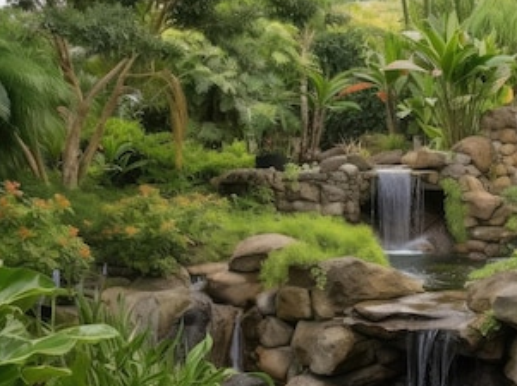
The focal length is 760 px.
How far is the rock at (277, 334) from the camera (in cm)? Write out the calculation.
Edges: (256, 332), (293, 332)
Physical size ≈ 33.7 cm
Apparent size = 293 − 256 = 37 px
Distance = focal length × physical size ÷ apparent size = 760 × 33.7 ÷ 37 = 692.2 cm
